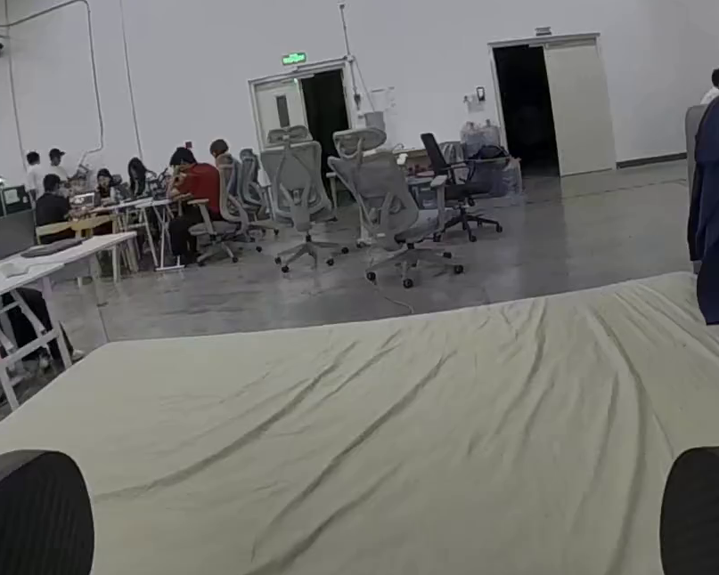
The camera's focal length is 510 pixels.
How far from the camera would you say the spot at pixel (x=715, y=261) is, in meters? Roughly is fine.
around 1.06 m

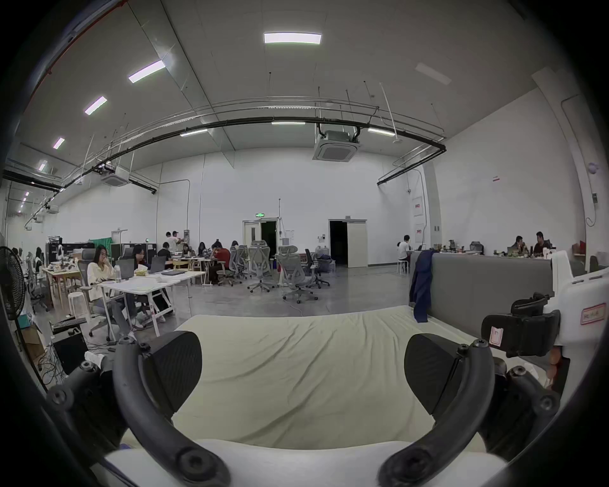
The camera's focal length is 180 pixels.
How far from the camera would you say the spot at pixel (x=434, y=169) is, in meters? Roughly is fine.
around 6.58 m

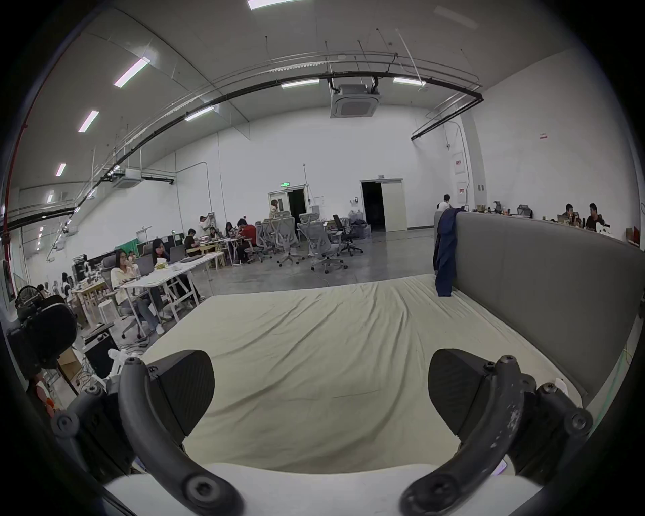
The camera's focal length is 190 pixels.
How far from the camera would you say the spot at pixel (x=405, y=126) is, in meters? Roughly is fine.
around 6.14 m

